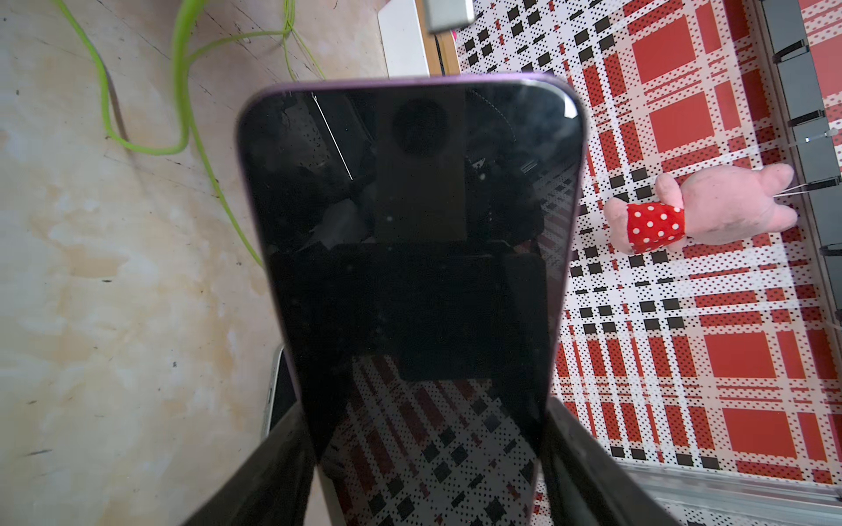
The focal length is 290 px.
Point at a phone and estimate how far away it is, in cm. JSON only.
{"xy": [413, 181], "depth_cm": 6.4}
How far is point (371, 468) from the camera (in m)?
0.070
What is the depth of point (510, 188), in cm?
6.4
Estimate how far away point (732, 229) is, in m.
0.398
